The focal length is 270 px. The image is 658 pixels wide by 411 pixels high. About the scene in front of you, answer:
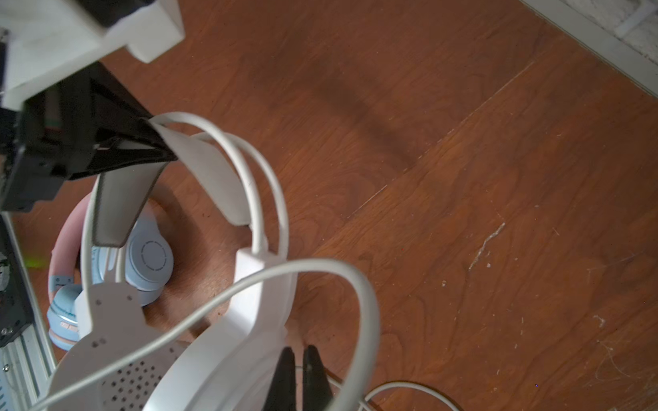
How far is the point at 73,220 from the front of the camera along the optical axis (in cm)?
33.5

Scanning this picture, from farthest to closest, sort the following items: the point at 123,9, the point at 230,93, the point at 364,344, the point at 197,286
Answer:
1. the point at 230,93
2. the point at 197,286
3. the point at 123,9
4. the point at 364,344

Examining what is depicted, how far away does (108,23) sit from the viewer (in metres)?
0.108

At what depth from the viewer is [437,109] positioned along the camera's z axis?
29.9 centimetres

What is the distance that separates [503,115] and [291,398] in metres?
0.310

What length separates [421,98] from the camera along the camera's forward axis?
0.995ft

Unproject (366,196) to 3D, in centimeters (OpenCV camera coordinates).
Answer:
(3.8, -0.9, 29.7)

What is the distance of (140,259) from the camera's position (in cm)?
26.8

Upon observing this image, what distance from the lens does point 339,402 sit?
6.7cm

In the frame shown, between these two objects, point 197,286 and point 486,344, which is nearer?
point 486,344

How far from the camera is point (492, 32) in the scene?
0.301 meters

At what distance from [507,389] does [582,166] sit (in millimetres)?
196

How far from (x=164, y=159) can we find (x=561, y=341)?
14.20 inches

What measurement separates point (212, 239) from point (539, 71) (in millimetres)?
385

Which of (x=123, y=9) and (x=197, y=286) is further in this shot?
(x=197, y=286)

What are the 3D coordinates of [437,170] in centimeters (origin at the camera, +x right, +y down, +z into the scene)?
(10.8, -3.4, 28.9)

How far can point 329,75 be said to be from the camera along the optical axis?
1.073ft

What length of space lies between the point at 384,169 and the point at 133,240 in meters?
0.281

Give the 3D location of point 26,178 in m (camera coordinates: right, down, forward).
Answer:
(-0.156, -0.013, 0.121)

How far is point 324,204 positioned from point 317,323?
0.120 metres

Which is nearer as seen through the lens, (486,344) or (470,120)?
(486,344)

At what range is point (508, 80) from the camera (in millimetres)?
291

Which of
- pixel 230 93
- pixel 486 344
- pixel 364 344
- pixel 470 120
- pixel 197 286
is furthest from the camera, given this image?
pixel 230 93
